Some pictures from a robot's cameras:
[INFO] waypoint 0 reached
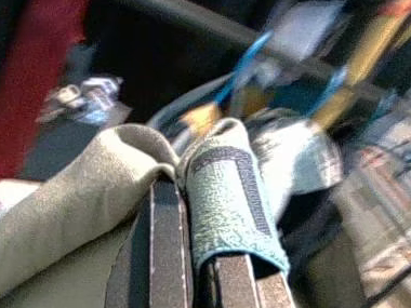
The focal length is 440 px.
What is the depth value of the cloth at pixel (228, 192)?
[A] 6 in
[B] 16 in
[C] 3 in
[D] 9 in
C
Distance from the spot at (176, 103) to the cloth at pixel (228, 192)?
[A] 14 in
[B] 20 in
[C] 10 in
A
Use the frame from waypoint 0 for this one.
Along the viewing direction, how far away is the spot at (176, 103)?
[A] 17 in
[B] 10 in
A
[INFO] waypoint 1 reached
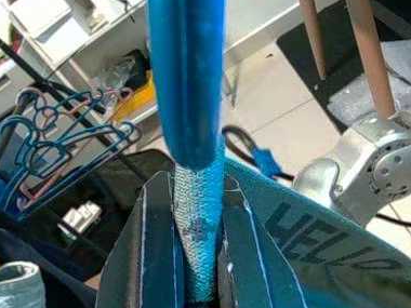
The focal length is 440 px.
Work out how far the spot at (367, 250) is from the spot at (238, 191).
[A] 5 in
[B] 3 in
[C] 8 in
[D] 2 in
B
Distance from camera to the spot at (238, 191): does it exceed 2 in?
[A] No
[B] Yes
B
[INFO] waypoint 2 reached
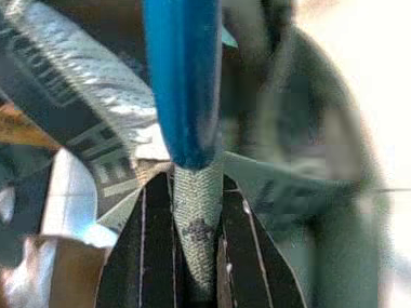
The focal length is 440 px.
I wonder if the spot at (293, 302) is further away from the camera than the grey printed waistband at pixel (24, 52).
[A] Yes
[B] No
B
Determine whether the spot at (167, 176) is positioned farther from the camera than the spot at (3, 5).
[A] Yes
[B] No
B
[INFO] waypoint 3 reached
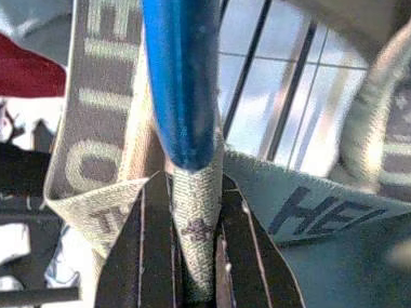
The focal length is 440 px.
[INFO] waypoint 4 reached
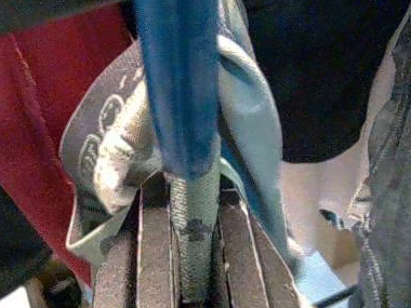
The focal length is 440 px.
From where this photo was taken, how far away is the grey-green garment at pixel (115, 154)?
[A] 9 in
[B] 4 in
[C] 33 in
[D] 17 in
B
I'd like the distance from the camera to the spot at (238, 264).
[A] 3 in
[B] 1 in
A
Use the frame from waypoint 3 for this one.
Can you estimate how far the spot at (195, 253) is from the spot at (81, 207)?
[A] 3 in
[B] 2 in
B
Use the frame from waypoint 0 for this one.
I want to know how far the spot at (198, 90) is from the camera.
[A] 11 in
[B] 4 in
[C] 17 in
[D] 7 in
C
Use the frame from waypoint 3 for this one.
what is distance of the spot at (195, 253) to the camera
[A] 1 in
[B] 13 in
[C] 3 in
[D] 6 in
C
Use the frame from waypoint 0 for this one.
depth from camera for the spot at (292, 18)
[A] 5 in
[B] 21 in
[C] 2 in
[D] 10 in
B
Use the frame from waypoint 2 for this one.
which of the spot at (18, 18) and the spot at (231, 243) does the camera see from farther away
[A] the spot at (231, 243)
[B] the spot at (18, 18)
B
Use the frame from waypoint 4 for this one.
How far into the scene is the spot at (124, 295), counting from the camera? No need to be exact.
3 in
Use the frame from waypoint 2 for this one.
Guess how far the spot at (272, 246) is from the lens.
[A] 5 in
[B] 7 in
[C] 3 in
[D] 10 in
C
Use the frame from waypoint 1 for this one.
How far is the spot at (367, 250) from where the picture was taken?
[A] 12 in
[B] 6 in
B
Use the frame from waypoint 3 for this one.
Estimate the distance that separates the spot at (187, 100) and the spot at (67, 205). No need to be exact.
3 in
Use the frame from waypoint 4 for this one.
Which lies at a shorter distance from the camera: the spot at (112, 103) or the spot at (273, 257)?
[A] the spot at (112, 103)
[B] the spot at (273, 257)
B
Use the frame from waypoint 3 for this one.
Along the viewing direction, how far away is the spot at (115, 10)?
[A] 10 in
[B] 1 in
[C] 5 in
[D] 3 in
C
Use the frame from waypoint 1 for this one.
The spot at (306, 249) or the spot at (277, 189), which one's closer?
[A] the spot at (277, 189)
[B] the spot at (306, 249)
A
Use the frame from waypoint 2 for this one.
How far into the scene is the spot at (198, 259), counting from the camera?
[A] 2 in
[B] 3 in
B
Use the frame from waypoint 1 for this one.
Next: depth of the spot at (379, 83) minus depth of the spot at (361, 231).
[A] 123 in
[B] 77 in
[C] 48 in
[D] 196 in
C
